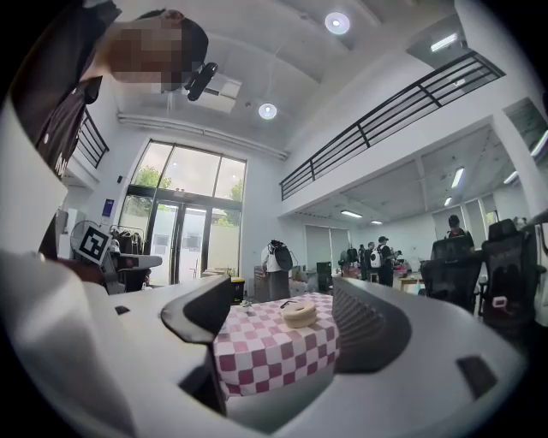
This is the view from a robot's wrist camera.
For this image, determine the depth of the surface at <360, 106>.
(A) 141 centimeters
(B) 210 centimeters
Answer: (B) 210 centimeters
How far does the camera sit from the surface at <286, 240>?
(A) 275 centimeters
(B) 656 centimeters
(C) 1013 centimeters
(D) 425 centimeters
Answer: (D) 425 centimeters
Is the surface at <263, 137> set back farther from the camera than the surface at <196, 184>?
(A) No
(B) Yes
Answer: (B) Yes
